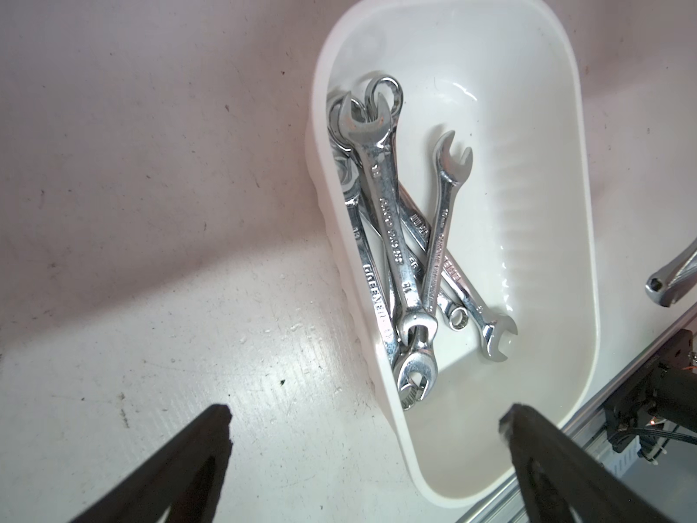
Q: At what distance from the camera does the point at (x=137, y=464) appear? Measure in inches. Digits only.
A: 6.3
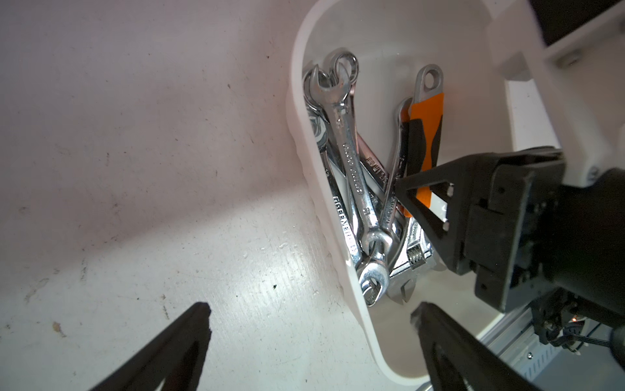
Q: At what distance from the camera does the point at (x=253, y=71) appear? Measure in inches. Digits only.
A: 6.3
